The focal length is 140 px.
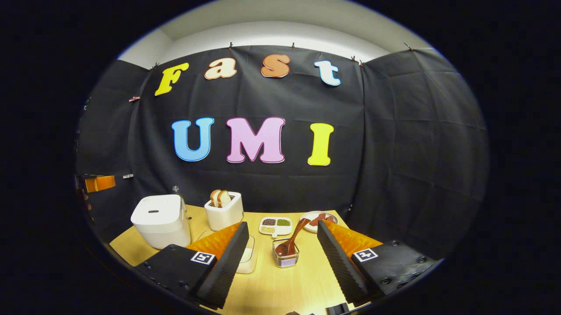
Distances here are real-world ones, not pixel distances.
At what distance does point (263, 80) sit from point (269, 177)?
2.412 ft

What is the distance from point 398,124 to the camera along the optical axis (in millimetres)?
637

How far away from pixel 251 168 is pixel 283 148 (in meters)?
0.246

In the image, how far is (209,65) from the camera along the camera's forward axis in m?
0.677

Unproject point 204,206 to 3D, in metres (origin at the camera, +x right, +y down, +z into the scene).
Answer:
(-0.350, 0.239, 0.544)

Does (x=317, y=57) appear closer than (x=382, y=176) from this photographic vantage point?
No

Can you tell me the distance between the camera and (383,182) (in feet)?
2.421

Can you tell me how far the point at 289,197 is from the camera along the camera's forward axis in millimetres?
910

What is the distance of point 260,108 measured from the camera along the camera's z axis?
32.43 inches

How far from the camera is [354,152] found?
36.20 inches

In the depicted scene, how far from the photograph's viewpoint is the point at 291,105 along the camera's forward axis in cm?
84.7

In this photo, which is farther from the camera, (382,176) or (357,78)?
(357,78)

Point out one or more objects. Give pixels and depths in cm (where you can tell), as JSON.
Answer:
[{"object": "clear chopstick holder", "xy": [285, 257]}, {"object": "shallow white dish", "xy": [246, 257], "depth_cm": 39.7}, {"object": "white toaster", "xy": [224, 210], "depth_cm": 53.9}, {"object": "cooker", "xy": [159, 218]}]

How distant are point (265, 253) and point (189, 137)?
85.8cm

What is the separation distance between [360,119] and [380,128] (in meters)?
0.181

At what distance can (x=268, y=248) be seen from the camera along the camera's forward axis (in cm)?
47.2

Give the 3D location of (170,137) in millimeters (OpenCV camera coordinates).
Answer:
(-756, -179, 723)
